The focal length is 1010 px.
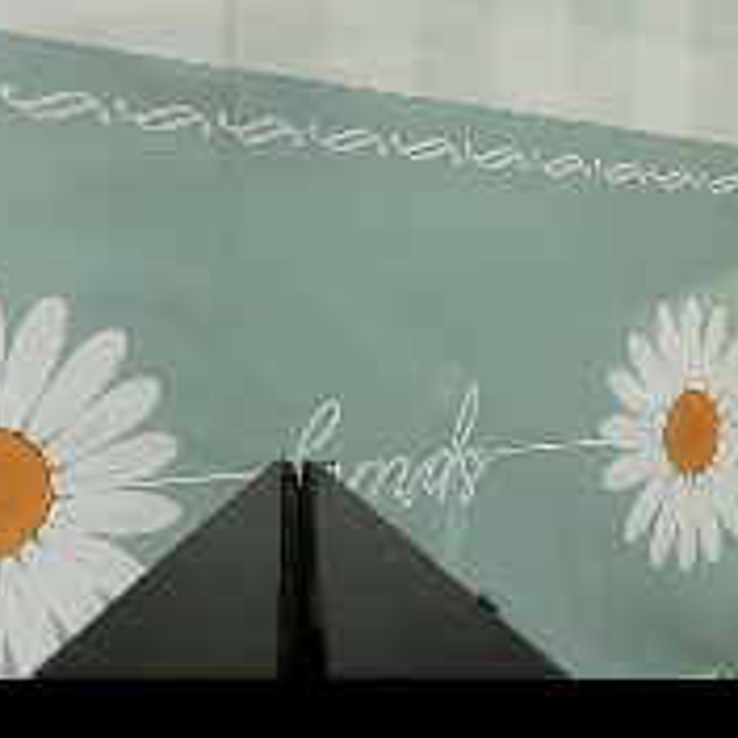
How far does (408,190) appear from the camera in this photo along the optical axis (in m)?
0.369

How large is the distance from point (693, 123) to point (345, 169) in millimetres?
191

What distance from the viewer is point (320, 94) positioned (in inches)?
13.61

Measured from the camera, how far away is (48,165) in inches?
11.49

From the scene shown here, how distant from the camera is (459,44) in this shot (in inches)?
14.94

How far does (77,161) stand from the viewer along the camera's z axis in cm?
29.7

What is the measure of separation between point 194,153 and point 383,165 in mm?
75

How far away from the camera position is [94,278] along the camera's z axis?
30.1 cm

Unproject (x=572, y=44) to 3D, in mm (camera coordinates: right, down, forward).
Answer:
(83, -133, 413)

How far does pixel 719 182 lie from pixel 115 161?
0.955ft

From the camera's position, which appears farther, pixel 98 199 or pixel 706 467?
pixel 706 467

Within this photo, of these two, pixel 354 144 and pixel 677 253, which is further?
pixel 677 253

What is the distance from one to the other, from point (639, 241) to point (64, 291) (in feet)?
0.833

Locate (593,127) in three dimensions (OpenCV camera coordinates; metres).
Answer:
(0.093, -0.100, 0.422)

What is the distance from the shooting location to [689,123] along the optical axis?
457 mm

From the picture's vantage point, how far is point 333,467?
0.351m

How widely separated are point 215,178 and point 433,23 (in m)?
0.110

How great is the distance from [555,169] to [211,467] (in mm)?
189

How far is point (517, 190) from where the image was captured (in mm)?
399

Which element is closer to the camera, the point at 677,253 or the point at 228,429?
the point at 228,429

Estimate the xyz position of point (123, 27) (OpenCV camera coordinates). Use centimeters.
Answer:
(-7.5, -10.5, 30.4)
